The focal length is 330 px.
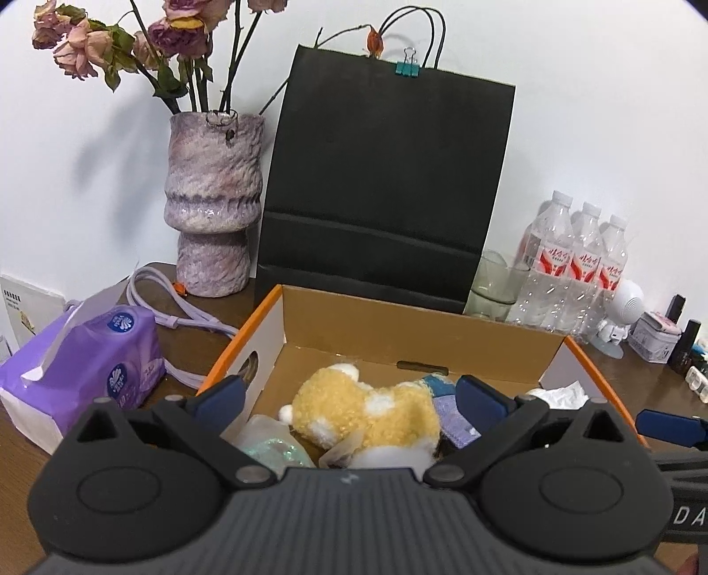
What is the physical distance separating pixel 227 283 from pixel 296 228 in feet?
0.435

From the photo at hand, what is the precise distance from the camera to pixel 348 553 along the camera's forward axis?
1.54 inches

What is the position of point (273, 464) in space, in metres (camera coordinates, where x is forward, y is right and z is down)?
(0.162, -0.042, 0.092)

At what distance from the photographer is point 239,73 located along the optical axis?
1.274ft

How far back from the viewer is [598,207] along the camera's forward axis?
0.423 m

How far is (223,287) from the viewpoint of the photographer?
0.420 meters

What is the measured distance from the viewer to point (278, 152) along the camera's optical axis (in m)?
0.332

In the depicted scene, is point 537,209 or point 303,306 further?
point 537,209

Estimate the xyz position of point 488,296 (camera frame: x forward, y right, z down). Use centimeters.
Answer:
(43.7, 19.3, -0.1)

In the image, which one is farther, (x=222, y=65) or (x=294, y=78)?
(x=222, y=65)

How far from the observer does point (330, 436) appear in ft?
0.650

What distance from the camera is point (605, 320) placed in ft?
1.532

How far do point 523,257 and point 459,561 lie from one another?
0.495 m

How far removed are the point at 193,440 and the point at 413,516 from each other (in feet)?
0.177

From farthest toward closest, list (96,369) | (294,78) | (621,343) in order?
1. (621,343)
2. (294,78)
3. (96,369)

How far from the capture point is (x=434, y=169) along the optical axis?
1.090ft

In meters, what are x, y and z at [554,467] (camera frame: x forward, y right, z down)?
(0.053, 0.043, 0.036)

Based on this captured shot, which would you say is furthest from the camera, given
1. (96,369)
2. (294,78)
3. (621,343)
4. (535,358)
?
(621,343)

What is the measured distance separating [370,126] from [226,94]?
0.167 metres

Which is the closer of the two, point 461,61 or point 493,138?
point 493,138

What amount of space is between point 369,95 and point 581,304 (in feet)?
1.455

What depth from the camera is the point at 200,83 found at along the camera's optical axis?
0.287 m

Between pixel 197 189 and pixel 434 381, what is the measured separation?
0.331 metres
